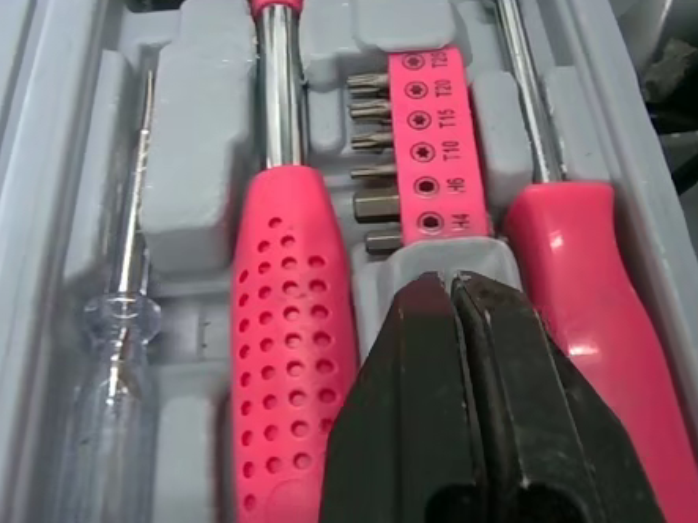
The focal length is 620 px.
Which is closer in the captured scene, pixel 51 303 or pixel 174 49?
pixel 51 303

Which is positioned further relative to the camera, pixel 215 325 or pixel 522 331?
pixel 215 325

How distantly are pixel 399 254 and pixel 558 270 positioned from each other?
0.027 m

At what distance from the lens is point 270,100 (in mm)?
124

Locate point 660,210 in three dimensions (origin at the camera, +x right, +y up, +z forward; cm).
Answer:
(5.5, 0.9, 10.4)

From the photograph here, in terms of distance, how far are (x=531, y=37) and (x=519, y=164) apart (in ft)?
0.129

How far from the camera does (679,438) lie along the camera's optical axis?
88 millimetres

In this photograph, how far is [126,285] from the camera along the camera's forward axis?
0.112 m

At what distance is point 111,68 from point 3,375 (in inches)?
2.46

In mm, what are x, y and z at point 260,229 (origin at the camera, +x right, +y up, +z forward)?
(-15, 6, 109)

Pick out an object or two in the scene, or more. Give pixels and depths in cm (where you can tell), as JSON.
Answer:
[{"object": "pink screwdriver", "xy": [583, 279], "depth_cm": 10.0}, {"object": "bit strip", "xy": [418, 142], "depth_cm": 11.6}, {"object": "hammer", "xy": [285, 326], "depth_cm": 10.0}, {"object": "clear-handled tester screwdriver", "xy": [112, 374]}]

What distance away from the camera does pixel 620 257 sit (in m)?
0.104

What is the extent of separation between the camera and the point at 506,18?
0.131m

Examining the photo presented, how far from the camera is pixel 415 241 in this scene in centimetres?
10.6

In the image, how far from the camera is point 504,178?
113mm

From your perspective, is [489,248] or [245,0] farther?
[245,0]

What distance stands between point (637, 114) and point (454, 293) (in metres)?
0.055

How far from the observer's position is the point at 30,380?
100mm
